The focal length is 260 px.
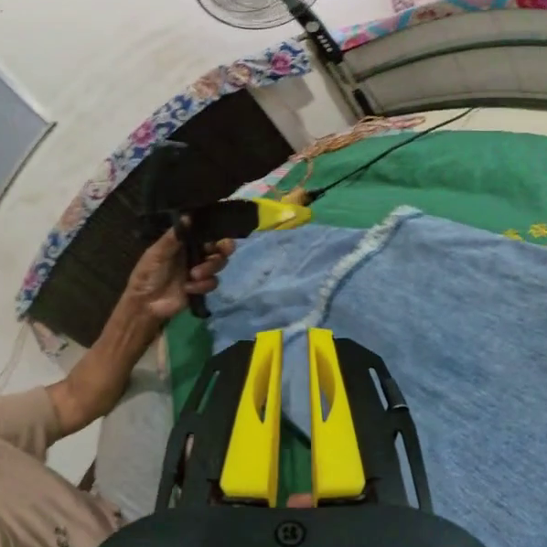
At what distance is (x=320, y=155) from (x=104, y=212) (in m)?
1.14

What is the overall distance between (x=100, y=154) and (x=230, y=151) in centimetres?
74.6

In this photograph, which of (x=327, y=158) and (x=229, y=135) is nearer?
(x=327, y=158)

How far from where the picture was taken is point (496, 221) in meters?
0.34

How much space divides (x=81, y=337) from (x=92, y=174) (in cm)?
95.6

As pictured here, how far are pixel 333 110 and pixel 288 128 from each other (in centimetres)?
45.6

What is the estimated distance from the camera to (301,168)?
45.19 inches

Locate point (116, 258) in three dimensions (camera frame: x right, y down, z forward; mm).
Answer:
(-894, -127, 1356)

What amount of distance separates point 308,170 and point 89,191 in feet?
3.74

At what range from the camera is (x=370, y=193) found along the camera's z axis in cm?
65.2

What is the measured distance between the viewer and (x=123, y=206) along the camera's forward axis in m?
1.30

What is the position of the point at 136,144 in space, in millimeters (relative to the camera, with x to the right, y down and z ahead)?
(-730, -727, 1240)

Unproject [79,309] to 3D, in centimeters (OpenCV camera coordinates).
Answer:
(-117.9, 14.4, 131.6)

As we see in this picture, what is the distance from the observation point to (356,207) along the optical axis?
639mm

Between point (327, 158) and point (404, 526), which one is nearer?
point (404, 526)

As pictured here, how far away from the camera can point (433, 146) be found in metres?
0.59

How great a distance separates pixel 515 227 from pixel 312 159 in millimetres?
953

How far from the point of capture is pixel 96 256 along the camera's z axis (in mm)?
1304

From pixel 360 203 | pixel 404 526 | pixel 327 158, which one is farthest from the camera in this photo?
pixel 327 158

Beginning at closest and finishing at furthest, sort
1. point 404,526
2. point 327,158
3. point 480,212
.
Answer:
point 404,526, point 480,212, point 327,158

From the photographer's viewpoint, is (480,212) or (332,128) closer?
(480,212)

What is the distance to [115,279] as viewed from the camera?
138.1 cm

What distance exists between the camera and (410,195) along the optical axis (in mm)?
539
